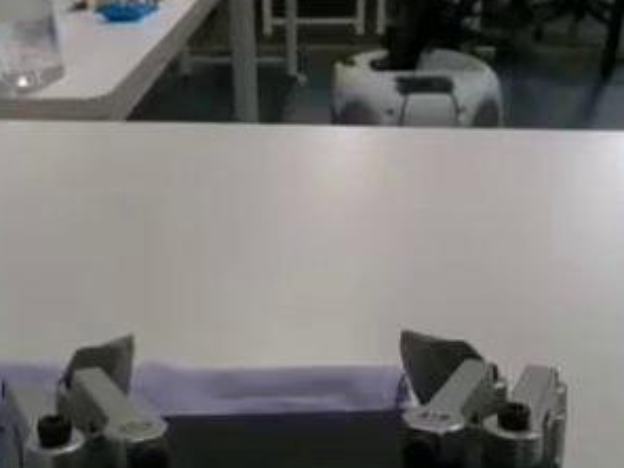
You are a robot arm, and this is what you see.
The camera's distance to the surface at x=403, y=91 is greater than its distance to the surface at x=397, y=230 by 68.8 in.
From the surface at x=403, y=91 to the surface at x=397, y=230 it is 71.6 in.
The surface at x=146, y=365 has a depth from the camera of 14.2 in.
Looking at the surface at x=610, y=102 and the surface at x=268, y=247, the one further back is the surface at x=610, y=102.
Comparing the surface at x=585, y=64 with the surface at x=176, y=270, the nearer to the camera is the surface at x=176, y=270.
